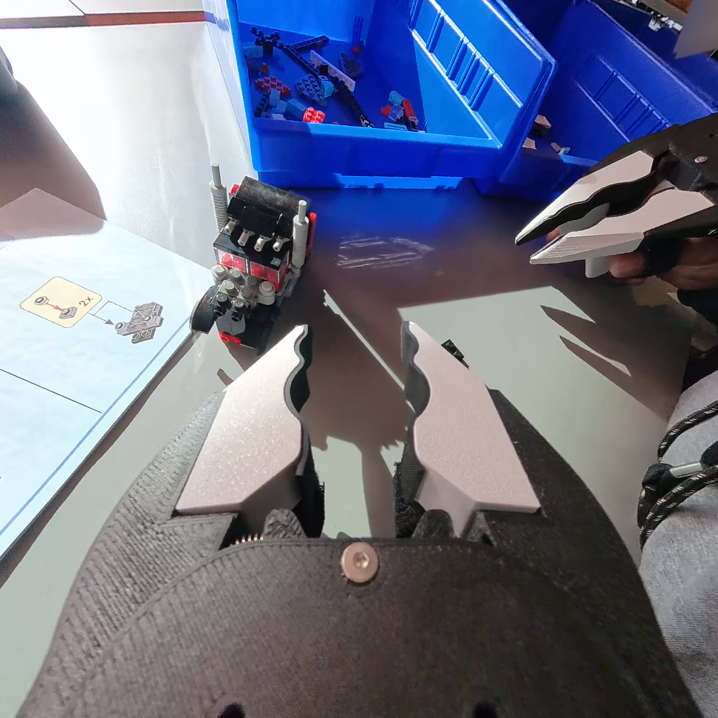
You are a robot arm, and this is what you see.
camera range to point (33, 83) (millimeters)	216
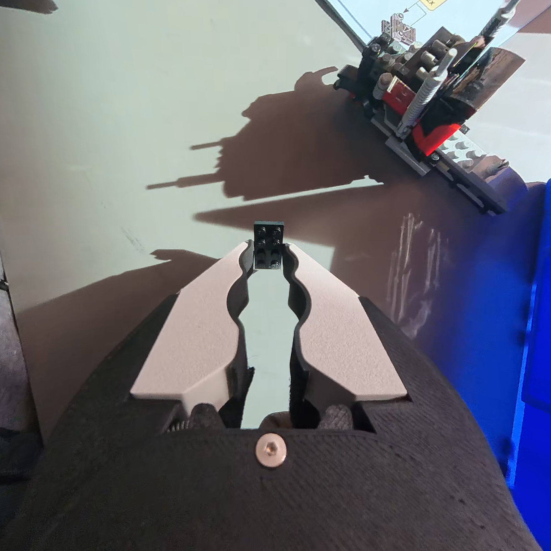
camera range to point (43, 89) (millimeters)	177
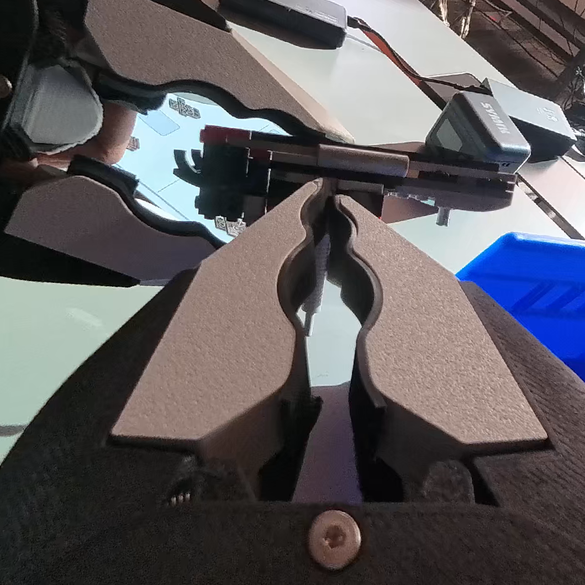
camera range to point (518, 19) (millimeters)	3232
